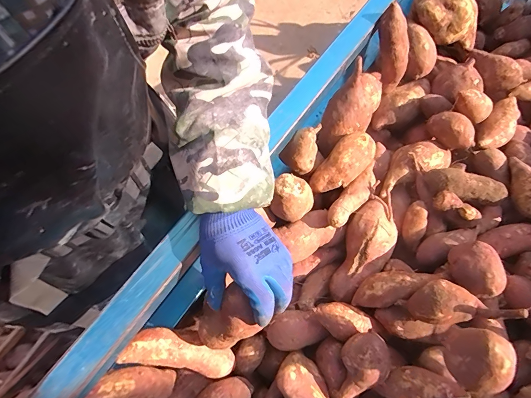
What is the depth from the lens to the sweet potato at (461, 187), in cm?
55.0
